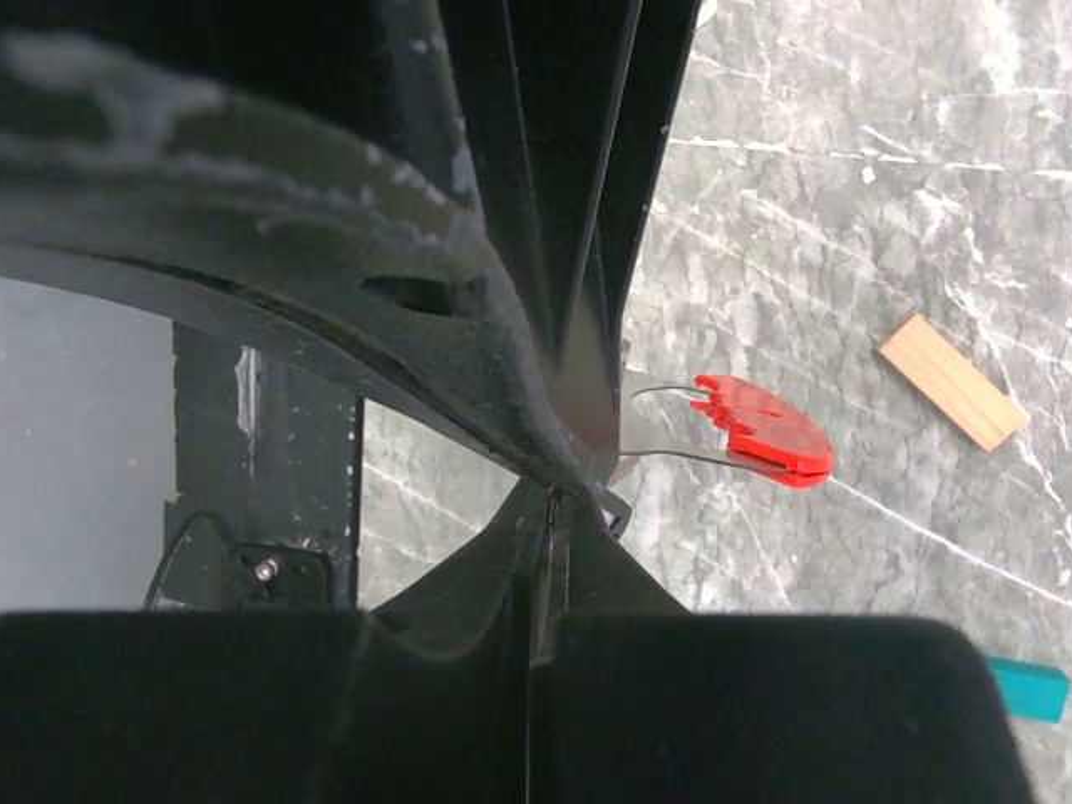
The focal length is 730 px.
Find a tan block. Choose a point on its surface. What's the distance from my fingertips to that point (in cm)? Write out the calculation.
Where the fingertips would meet: at (554, 490), depth: about 14.9 cm
Tan block: at (952, 381), depth: about 35.2 cm
Ahead = object depth - fingertip depth = 35.2 - 14.9 = 20.3 cm
Right of the fingertips: about 18.6 cm
Down from the fingertips: about -2.7 cm
Total distance = sqrt(ahead^2 + right^2 + down^2) = sqrt(20.3^2 + 18.6^2 + (-2.7)^2) = 27.7 cm
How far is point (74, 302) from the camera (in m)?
0.433
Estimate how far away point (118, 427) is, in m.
0.445
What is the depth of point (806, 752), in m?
0.029
